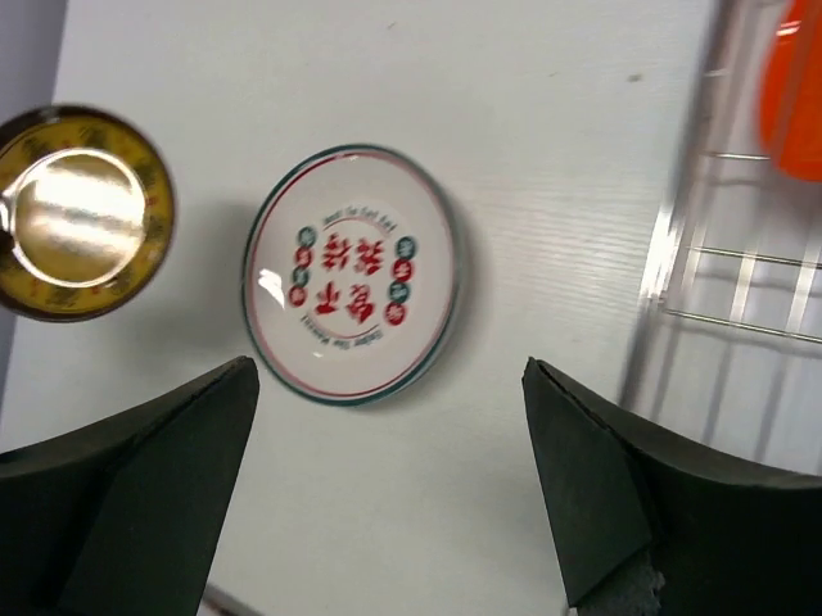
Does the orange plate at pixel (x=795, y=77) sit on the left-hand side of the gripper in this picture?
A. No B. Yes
A
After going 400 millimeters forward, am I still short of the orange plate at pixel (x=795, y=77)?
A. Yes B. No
B
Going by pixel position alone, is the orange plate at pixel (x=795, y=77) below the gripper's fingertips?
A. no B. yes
A
